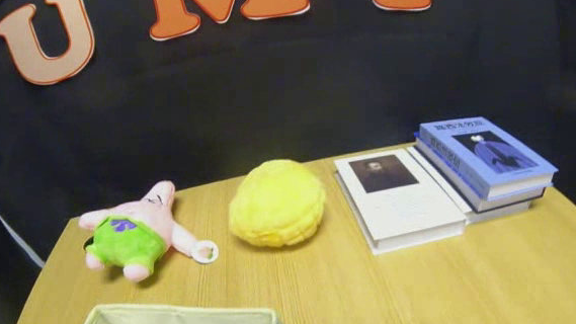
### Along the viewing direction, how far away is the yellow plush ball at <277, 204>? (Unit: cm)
47.6 cm

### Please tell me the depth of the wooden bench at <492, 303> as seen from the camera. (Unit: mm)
340 mm

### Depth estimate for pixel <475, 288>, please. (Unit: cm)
37.2 cm

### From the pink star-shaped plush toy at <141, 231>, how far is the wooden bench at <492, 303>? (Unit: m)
0.530 m

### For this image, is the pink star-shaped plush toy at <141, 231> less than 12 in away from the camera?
no

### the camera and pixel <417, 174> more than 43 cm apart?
yes

